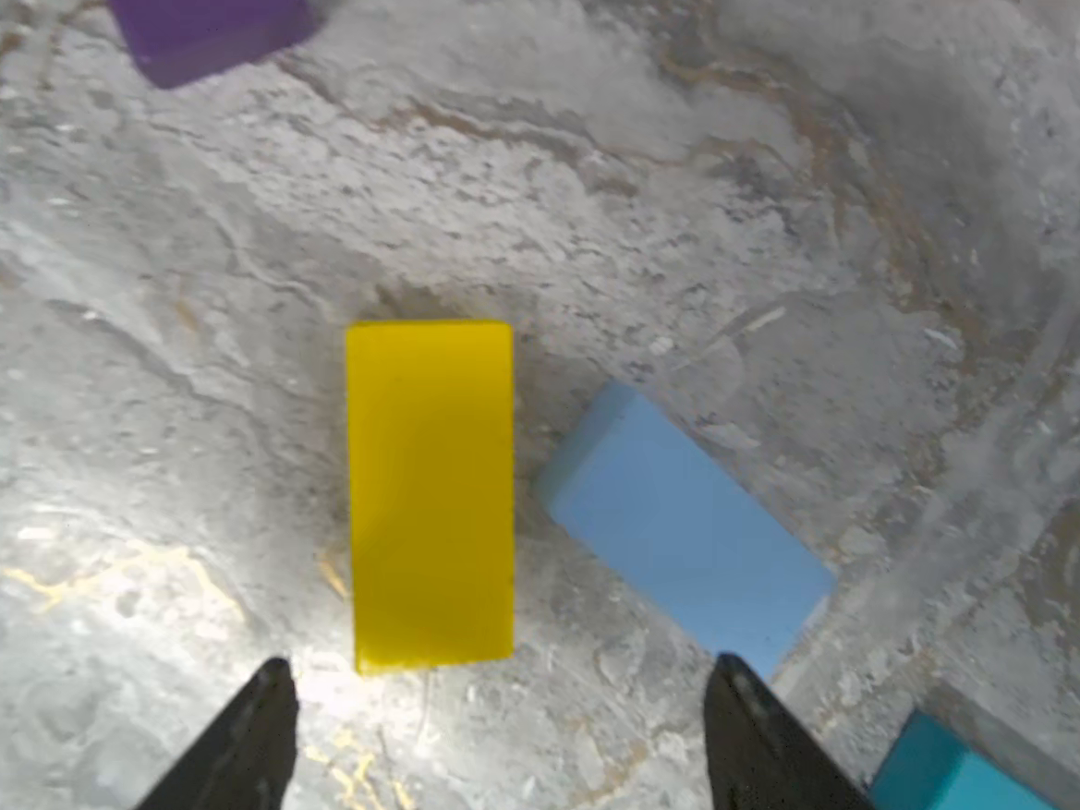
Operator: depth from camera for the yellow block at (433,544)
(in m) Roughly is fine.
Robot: 0.11
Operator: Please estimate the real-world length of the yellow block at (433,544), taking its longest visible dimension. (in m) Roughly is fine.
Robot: 0.06
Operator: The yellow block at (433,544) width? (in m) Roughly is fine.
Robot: 0.03
